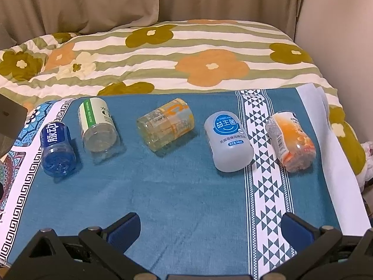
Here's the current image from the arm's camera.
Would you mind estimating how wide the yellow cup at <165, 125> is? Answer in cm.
Close to 5.9 cm.

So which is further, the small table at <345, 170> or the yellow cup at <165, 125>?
That's the yellow cup.

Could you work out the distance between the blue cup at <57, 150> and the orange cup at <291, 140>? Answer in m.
Approximately 0.364 m.

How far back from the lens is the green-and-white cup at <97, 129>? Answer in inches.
About 12.6 in from the camera.

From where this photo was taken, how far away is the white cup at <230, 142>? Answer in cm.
Depth: 29.5 cm.

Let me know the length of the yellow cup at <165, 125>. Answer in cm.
8.8 cm, roughly.

